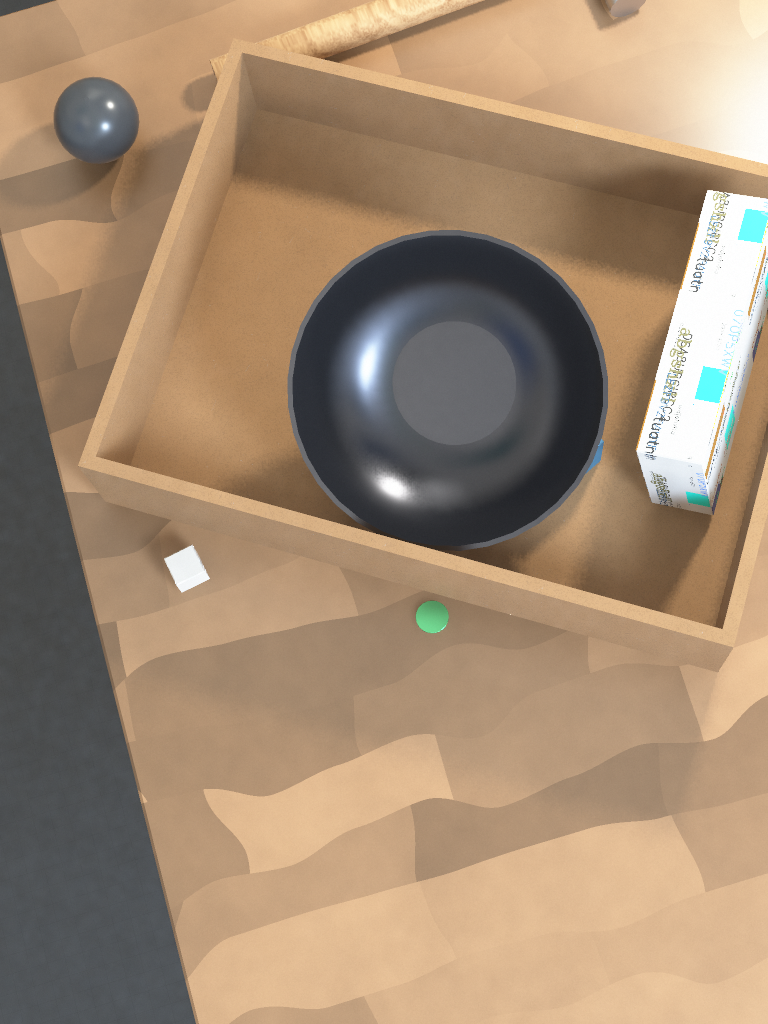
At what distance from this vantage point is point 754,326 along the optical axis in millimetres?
1063

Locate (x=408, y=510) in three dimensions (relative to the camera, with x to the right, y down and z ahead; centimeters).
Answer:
(1.5, -0.1, 104.7)

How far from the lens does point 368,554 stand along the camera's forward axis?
1028 mm

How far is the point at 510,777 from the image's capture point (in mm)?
1040

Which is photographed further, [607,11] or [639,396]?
[607,11]

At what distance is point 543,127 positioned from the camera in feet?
3.55

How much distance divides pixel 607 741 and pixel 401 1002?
19.7 cm

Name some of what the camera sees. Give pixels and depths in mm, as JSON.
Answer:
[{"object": "coin", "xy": [432, 616], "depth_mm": 1068}, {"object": "box", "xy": [707, 355], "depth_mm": 1004}]

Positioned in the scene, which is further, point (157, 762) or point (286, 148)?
point (286, 148)

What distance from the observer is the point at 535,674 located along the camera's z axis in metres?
1.06

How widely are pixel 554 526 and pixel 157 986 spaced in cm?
89.6

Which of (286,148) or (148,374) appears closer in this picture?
(148,374)

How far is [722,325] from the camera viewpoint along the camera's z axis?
1008 millimetres

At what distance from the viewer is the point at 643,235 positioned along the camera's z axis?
1130 millimetres

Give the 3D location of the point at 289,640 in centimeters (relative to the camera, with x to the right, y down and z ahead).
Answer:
(-5.9, 8.0, 107.2)

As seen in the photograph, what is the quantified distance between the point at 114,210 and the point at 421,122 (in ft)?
0.71

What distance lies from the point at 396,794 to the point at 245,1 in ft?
1.84

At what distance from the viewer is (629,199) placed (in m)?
1.14
